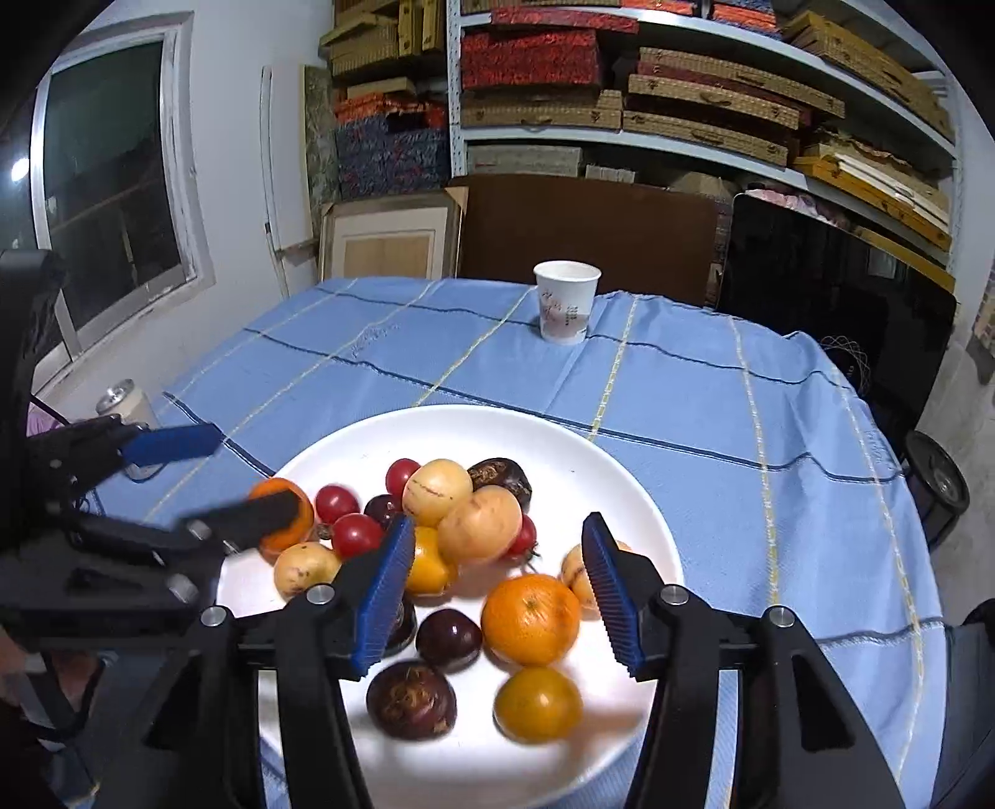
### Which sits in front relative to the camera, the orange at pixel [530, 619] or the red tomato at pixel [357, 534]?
The orange.

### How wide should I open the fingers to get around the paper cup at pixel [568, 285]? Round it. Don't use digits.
Six centimetres.

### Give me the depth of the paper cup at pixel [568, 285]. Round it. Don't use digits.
Thirty-seven centimetres.

